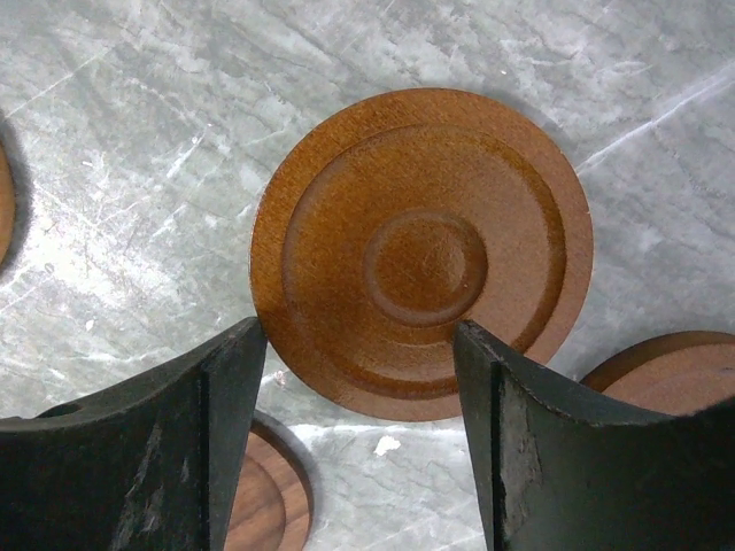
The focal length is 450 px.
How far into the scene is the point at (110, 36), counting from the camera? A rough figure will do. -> 13 cm
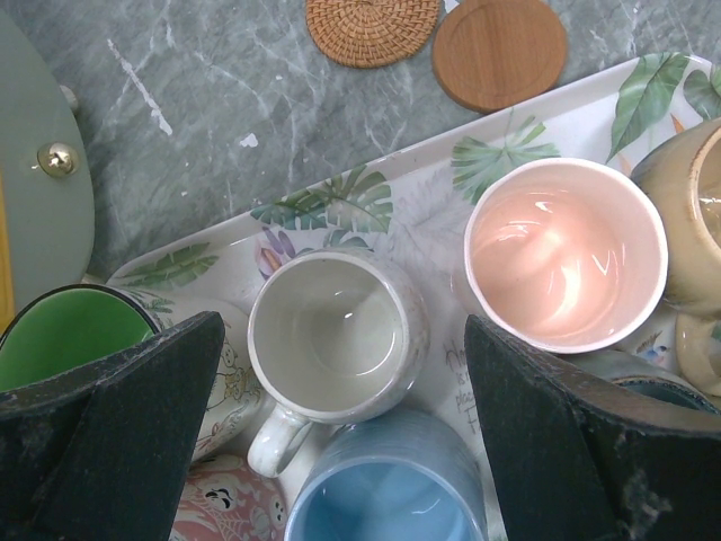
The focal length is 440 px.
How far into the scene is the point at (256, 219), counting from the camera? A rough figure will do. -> 30 cm
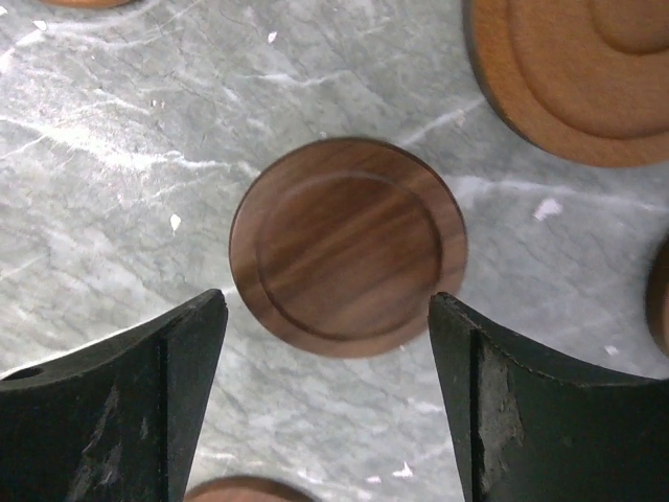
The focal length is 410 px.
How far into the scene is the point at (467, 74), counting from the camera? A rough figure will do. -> 14 cm
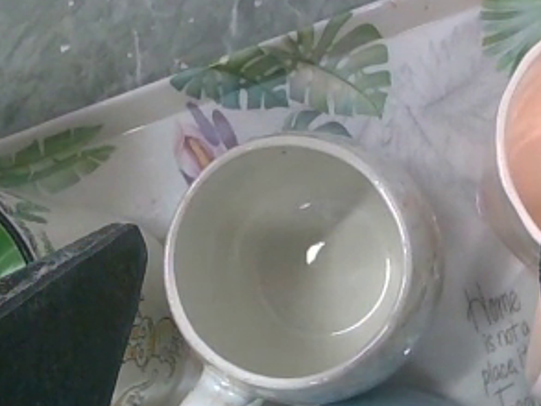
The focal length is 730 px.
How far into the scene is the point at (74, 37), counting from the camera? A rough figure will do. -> 36 cm
